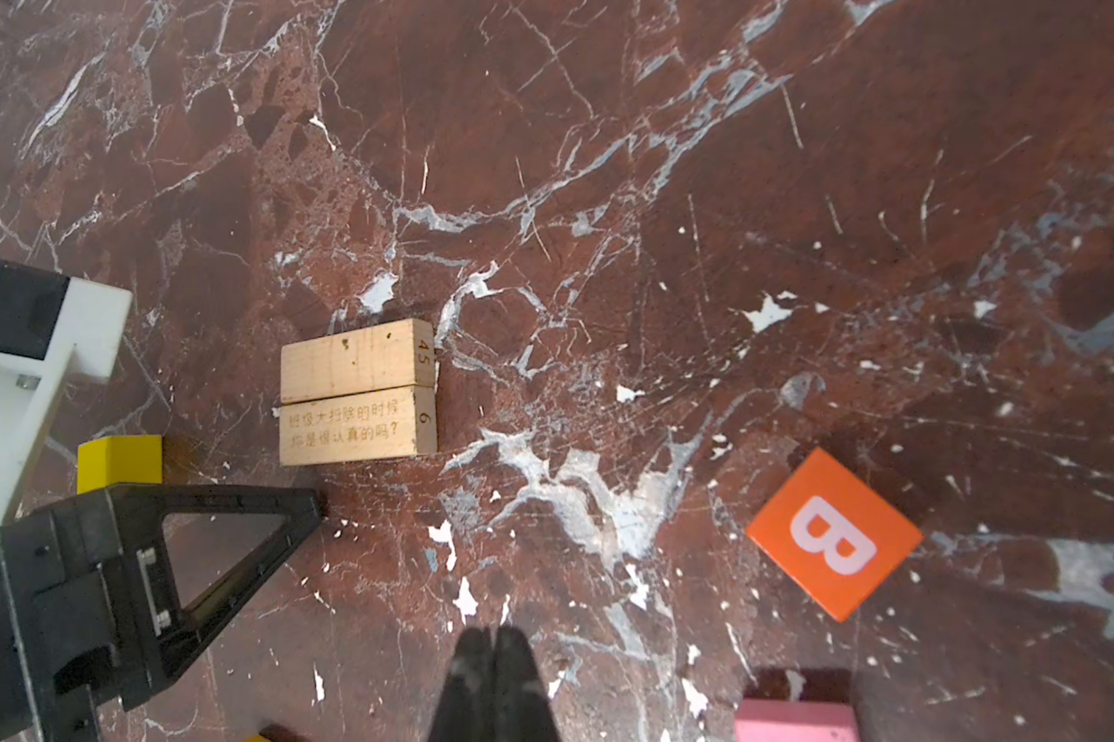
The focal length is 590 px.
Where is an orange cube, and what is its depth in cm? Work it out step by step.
Pixel: (833, 534)
Opposite edges: (791, 575), (872, 491)
Size in pixels = √((872 - 791)² + (575 - 491)²) = 117 px
Actual size ≈ 2.9 cm
Depth = focal length · actual size / size in pixels = 590 · 2.9 / 117 = 14.6 cm
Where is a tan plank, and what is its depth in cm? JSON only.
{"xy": [370, 426], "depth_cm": 23.7}
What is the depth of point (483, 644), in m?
0.09
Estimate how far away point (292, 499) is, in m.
0.25
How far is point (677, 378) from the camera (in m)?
0.19
